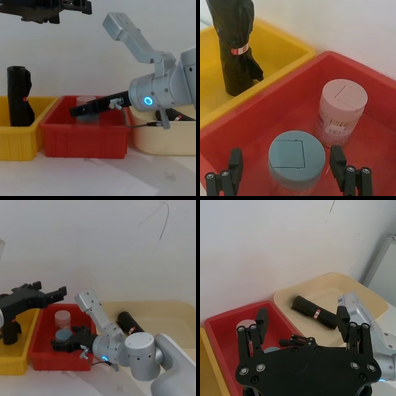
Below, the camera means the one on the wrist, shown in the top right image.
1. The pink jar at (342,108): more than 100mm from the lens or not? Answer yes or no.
Yes
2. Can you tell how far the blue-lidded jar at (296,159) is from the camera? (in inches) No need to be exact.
7in
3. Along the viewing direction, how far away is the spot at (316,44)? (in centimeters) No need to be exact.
35cm
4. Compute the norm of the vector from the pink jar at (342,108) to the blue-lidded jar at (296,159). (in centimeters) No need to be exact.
8cm
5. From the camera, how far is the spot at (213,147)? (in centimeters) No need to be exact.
21cm
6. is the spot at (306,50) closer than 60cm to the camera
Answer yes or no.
Yes
